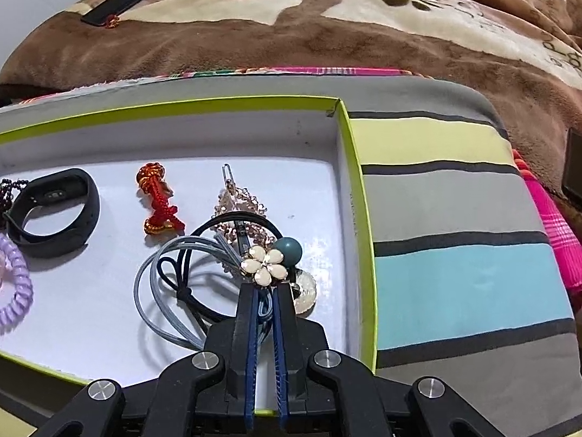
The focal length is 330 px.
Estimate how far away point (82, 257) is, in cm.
15.7
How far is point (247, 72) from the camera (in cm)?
25.4
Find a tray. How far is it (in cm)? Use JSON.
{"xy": [290, 148], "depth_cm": 19.1}
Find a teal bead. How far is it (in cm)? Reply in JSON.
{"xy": [290, 249], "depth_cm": 13.6}
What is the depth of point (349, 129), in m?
0.152
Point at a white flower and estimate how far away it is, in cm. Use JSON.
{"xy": [263, 263], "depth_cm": 12.4}
